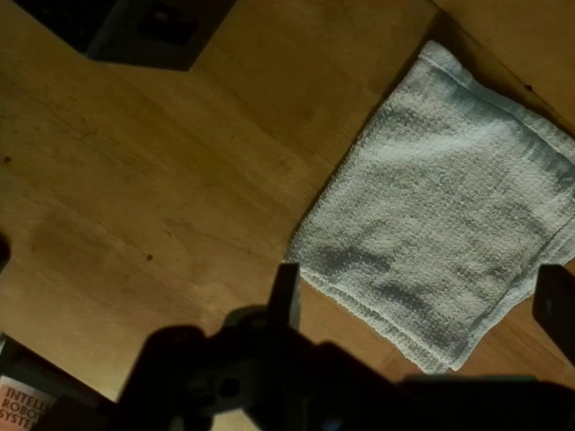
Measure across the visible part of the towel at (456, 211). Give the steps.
Real span ≈ 22.1 cm
Endpoints: (371, 327), (531, 111)
Span in pixels = √((531 - 371)² + (327 - 111)²) = 269 px
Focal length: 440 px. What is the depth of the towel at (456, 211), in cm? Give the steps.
Depth = focal length · real span / span in pixels = 440 · 22.1 / 269 = 36.1 cm
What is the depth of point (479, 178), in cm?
34.2
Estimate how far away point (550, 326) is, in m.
0.149
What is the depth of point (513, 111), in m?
0.332
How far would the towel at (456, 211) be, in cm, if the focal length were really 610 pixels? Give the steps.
Depth = focal length · real span / span in pixels = 610 · 22.1 / 269 = 50.1 cm
